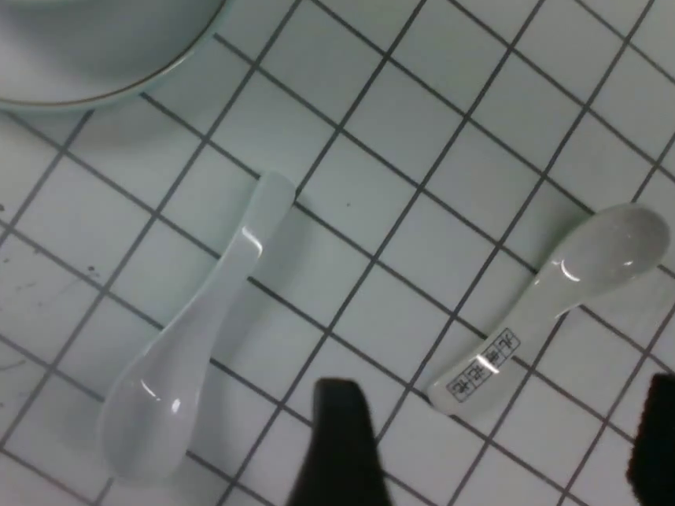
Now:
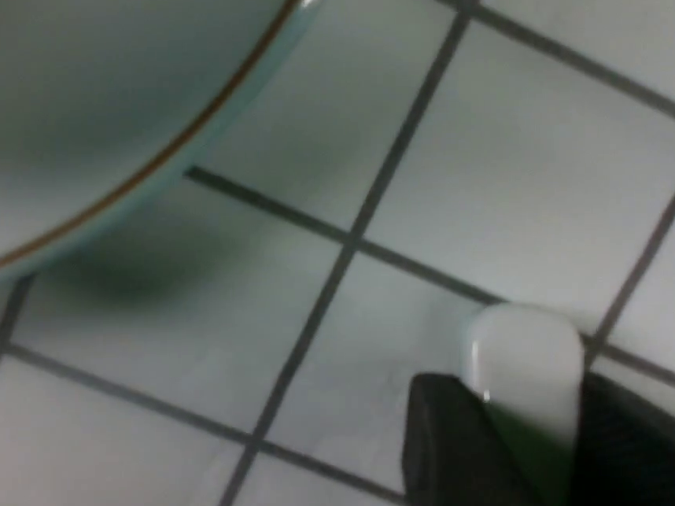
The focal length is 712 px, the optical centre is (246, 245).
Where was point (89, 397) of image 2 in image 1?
[93, 180]
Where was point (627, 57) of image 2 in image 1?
[310, 93]
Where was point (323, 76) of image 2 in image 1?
[204, 76]
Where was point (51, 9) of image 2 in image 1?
[117, 30]
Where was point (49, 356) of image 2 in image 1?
[81, 160]
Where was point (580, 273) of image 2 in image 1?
[288, 170]
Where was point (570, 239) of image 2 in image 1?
[285, 156]
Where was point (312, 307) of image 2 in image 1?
[187, 162]
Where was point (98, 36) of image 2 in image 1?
[131, 42]
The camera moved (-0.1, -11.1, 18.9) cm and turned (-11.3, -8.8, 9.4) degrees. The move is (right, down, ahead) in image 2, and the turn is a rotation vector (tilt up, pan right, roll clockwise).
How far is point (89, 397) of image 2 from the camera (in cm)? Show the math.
Match in image 1: (93, 180)
Lens distortion: small
Without the rotation = (93, 180) rotated by (11.3, 8.8, -9.4) degrees = (181, 55)
Parallax in y = 55 - 397 = -342 px
Pixels from centre = 55 - 245 = -190 px
Depth = (focal length × move down - pixels from centre × move ahead) / parallax = (712 × (-11.1) - (-190) × 18.9) / (-342) = (-7903.2 - (-3591)) / (-342) = -4312.2 / (-342) = 12.6 cm
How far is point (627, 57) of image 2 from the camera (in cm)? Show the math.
Match in image 1: (310, 93)
Lens distortion: small
Without the rotation = (310, 93) rotated by (11.3, 8.8, -9.4) degrees = (390, -87)
Parallax in x = 390 - 627 = -237 px
Pixels from centre = 390 - 246 = 144 px
Depth = (focal length × move right - pixels from centre × move ahead) / parallax = (712 × (-0.1) - 144 × 18.9) / (-237) = (-71.2 - 2721.6) / (-237) = -2792.8 / (-237) = 11.8 cm
